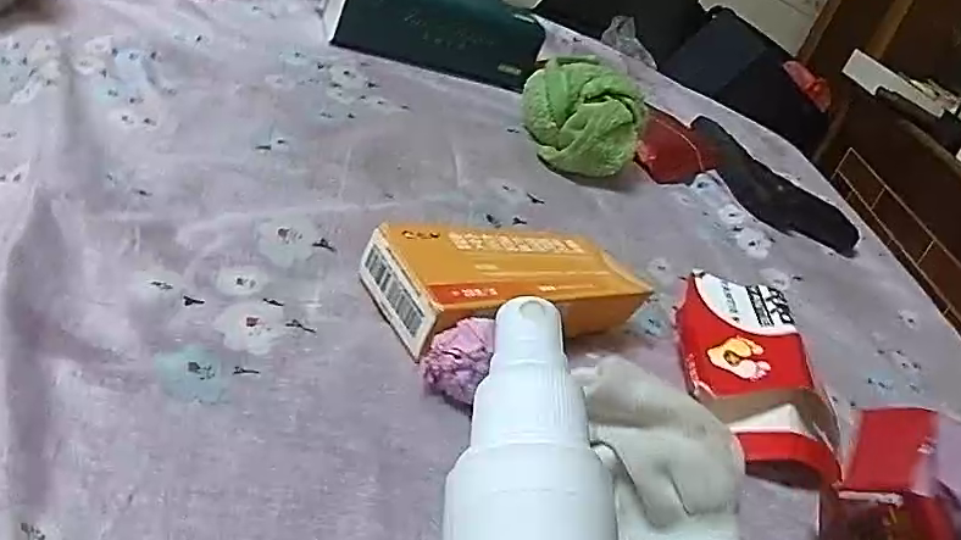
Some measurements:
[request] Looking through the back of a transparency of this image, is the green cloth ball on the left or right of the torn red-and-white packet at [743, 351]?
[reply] right
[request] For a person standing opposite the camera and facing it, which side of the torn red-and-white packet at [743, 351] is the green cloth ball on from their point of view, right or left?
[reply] right
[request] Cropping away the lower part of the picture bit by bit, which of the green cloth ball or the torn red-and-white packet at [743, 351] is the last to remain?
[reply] the green cloth ball
